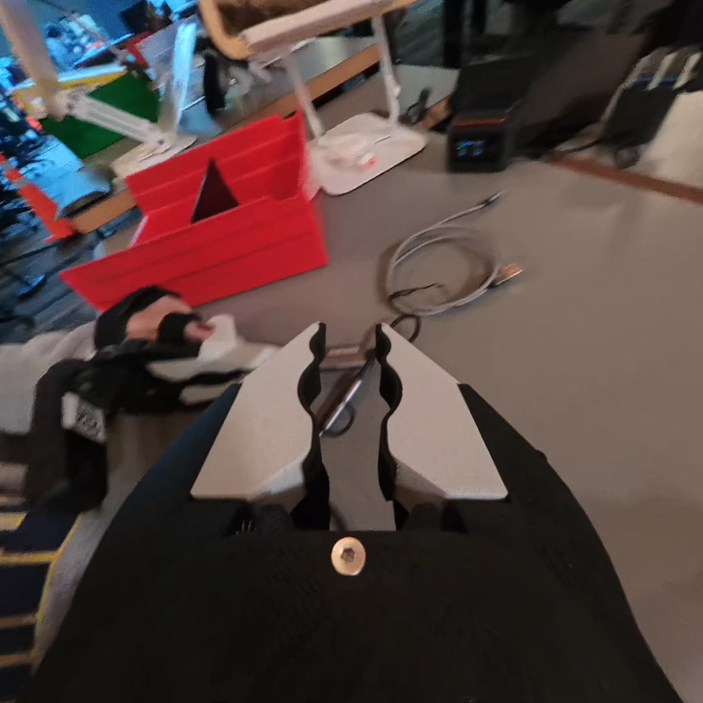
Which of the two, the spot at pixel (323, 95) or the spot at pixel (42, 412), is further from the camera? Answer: The spot at pixel (323, 95).
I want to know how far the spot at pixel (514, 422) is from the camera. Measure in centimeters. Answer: 20.7cm.
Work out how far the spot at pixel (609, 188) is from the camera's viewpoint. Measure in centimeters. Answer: 29.6cm.
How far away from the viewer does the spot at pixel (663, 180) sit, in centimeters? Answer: 28.3cm.
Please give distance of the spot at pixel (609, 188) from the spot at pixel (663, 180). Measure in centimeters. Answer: 4.2cm.
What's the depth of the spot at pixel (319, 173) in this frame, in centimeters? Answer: 48.1cm.
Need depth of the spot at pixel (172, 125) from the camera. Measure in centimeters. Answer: 60.3cm.
